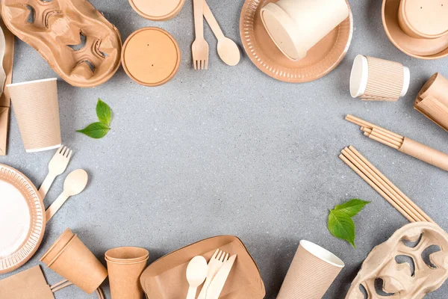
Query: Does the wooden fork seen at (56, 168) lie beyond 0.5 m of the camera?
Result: Yes
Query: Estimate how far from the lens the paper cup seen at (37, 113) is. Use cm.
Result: 105.7 cm
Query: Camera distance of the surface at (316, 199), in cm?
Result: 114.7 cm
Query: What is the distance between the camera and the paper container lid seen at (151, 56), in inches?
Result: 41.3 in
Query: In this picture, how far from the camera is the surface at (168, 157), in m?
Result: 1.143 m
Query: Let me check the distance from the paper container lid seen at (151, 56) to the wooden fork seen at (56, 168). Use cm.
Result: 26.6 cm
